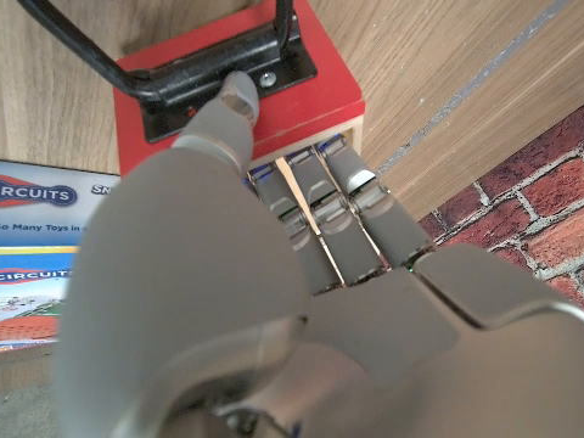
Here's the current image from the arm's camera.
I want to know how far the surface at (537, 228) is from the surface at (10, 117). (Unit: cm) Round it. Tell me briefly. Somewhere around 64 cm.
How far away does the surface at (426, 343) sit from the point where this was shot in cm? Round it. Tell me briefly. Somewhere near 5 cm.
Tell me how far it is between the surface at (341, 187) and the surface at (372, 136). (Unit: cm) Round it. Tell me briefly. roughly 22 cm
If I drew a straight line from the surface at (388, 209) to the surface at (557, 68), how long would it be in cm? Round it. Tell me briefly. They're about 38 cm apart.
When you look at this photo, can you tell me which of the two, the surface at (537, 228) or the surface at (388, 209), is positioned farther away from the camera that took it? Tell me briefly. It's the surface at (537, 228).
